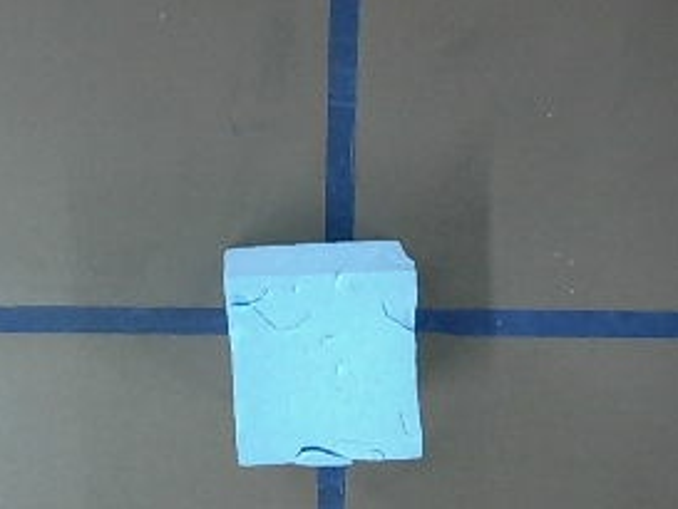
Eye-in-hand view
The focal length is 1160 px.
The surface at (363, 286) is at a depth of 346 millimeters.
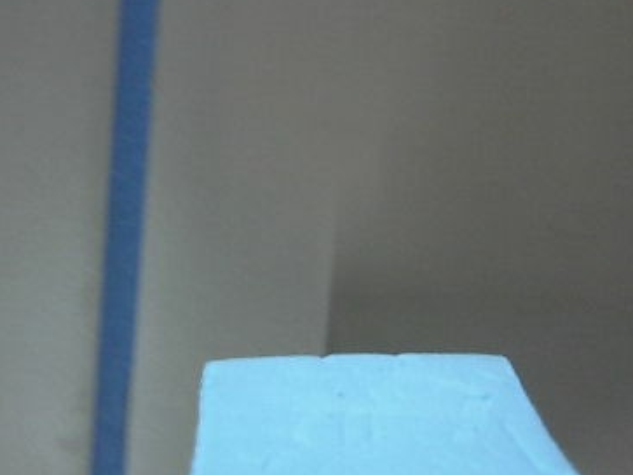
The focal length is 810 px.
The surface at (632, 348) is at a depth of 204 millimeters.
